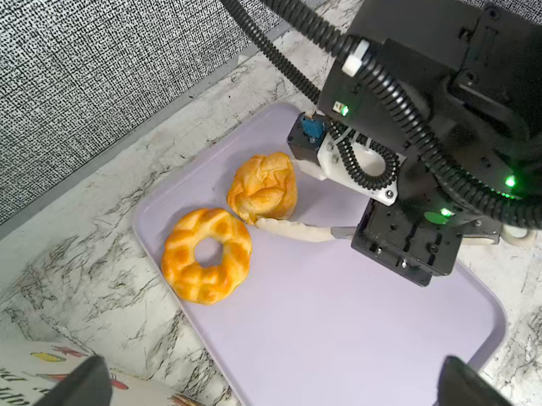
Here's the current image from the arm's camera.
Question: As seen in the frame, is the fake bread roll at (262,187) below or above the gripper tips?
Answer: above

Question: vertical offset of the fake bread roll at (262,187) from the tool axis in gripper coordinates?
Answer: down 9 centimeters

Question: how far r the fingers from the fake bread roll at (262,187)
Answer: 30 centimeters

